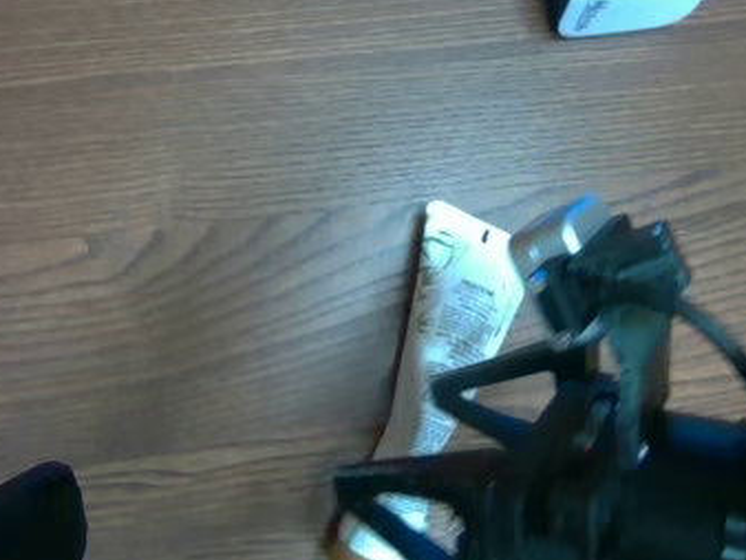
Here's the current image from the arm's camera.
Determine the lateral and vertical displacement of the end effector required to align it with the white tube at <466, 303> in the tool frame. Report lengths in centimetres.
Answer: You'd move 1.1 cm right and 12.7 cm down.
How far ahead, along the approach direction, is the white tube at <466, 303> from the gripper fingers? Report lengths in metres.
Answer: 0.272 m ahead.
